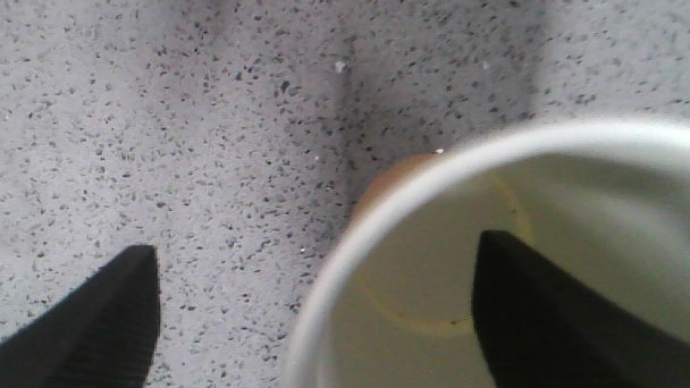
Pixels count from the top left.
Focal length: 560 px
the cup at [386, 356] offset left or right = right 2.6 cm
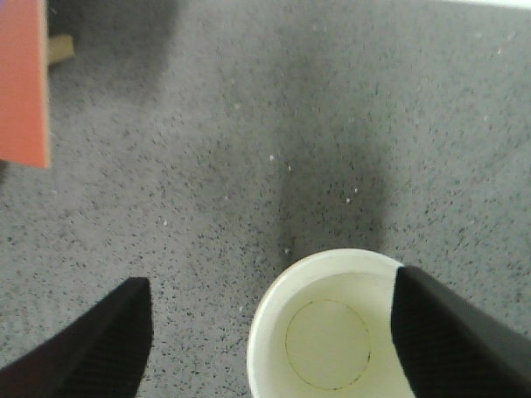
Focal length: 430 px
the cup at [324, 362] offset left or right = right 3.8 cm
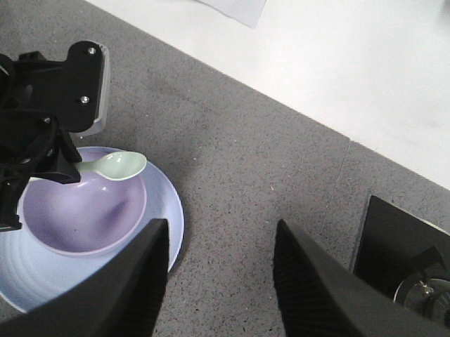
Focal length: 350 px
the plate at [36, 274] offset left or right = left 20.7 cm
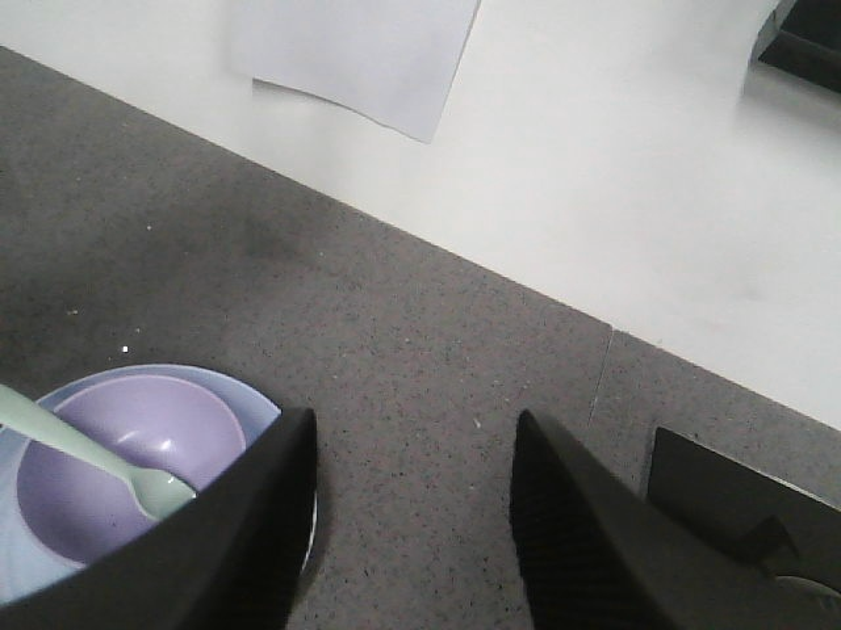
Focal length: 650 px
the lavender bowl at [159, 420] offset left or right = left 18.5 cm
